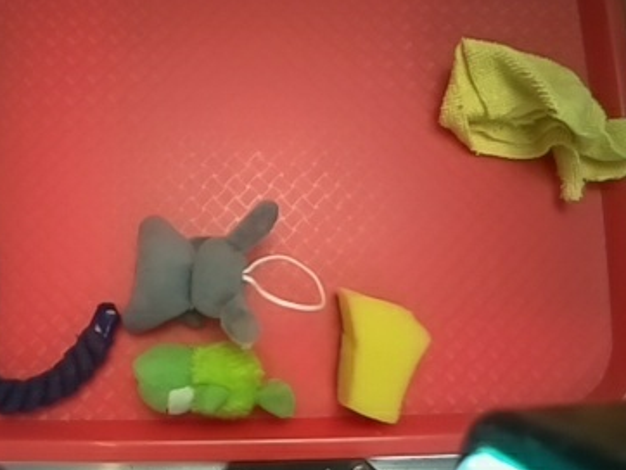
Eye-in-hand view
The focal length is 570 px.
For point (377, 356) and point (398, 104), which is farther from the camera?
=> Point (398, 104) is further.
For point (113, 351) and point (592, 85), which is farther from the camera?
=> Point (592, 85) is further.
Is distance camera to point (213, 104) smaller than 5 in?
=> No
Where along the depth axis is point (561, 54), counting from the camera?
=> The depth is 13.4 in.
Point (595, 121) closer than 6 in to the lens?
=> No
